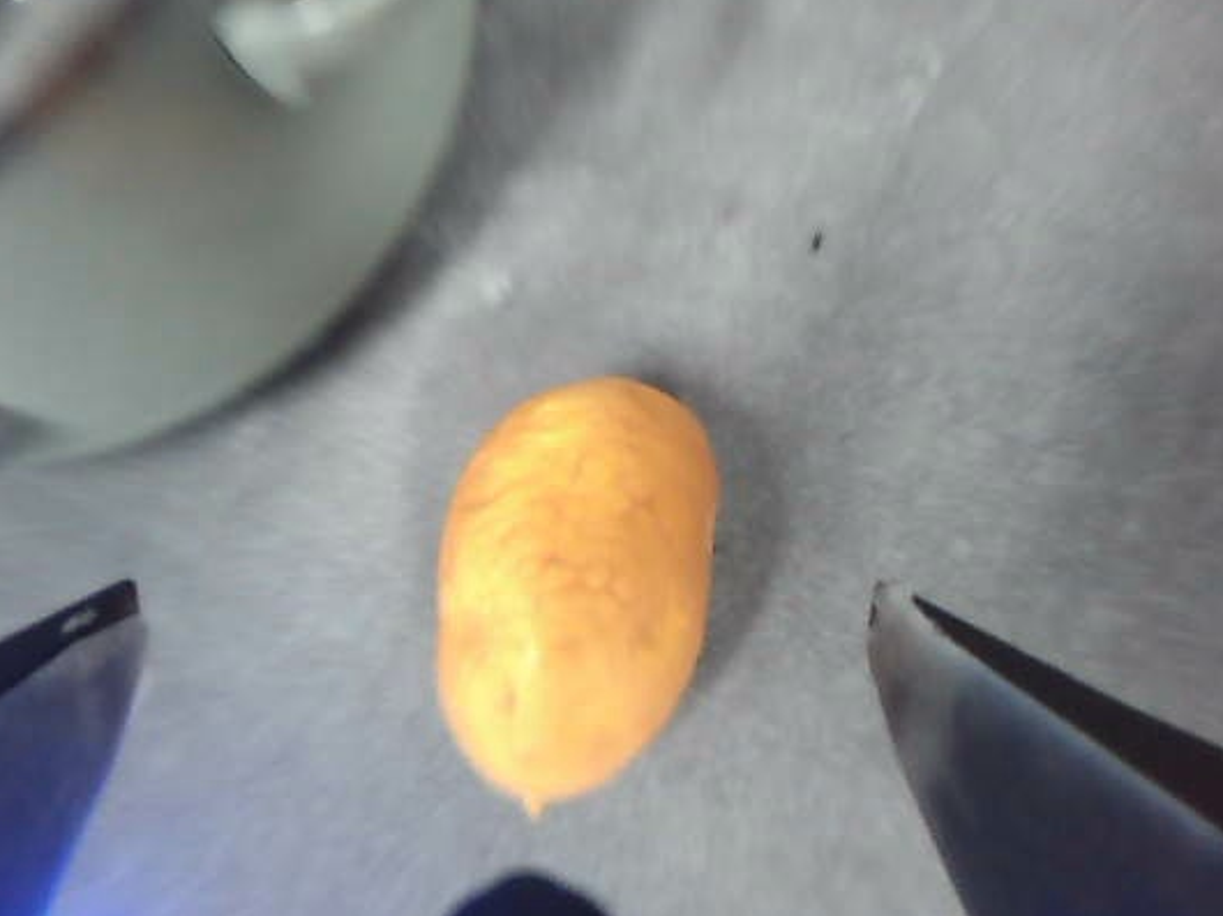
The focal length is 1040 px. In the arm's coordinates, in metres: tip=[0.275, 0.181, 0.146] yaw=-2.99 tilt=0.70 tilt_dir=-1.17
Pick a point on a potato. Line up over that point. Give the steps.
Potato: at (575, 580)
Where the gripper would land: (579, 647)
Offset right in the image ~ -0.001 m
Offset up in the image ~ 0.012 m
Image right, in the arm's axes = (cos(yaw), sin(yaw)) = (cos(-2.99), sin(-2.99)) = (-0.989, -0.151)
Image up, in the arm's axes = (-sin(yaw), cos(yaw)) = (0.151, -0.989)
Move = offset right * image right + offset up * image up = -0.001 * (-0.989, -0.151) + 0.012 * (0.151, -0.989) = (0.003, -0.012) m
New position = tip + move = (0.275, 0.181) + (0.003, -0.012) = (0.278, 0.169) m
Length of the move = sqrt(0.003**2 + (-0.012)**2) = 0.012 m
Lined up already (within 0.02 m)? 0.012 < 0.02, so yes
